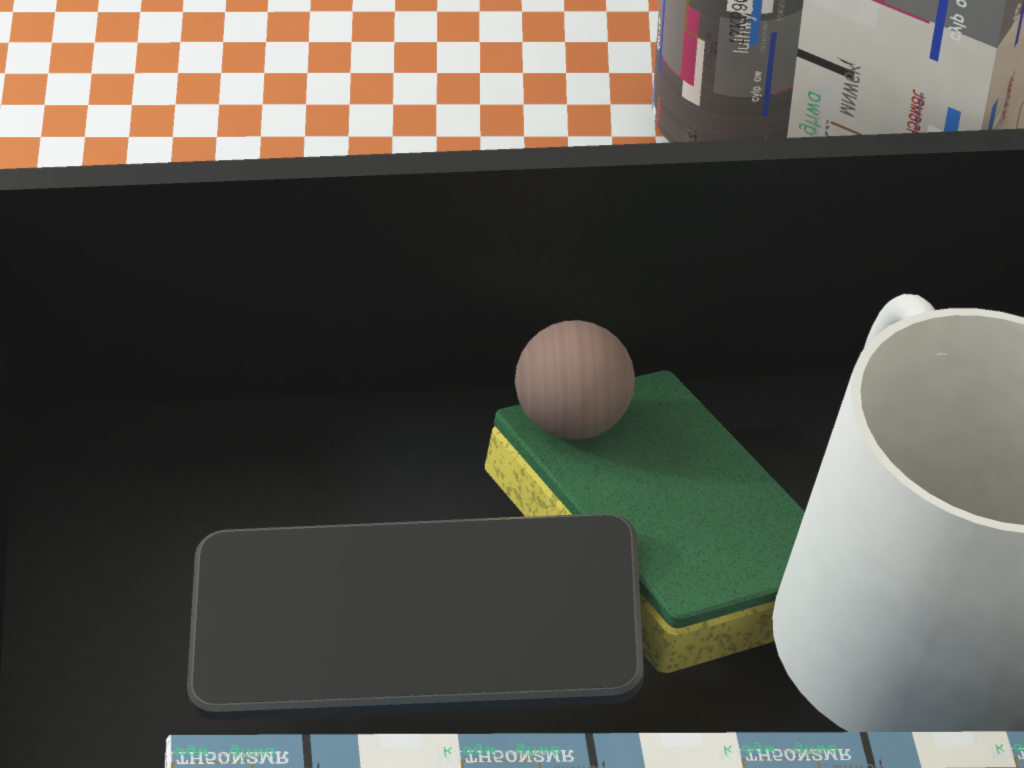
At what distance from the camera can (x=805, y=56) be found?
3.401 ft

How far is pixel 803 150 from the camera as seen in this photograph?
3.285ft

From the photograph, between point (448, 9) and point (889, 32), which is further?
point (448, 9)

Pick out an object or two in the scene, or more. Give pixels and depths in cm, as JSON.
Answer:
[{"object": "sponge", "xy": [675, 511], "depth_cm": 99.0}, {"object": "ball", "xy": [574, 380], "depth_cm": 98.5}]

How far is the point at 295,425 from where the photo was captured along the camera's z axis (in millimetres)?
1075

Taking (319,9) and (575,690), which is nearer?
(575,690)

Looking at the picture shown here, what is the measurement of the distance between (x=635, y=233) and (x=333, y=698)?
20.0cm

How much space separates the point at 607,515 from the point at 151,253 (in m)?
0.182

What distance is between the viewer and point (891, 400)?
93.4 centimetres

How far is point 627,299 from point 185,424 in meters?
0.165

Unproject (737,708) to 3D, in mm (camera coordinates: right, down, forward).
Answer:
(75, 108, 1004)

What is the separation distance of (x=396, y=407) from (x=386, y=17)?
0.200 metres

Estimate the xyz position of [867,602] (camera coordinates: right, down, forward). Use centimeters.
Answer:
(10.6, 6.5, 89.5)

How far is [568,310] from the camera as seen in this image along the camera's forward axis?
105.4 cm

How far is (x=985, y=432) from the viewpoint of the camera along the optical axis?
950 millimetres

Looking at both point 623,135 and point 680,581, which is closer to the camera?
point 680,581

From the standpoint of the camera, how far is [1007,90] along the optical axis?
1.028 metres

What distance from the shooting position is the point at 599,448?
3.316 feet
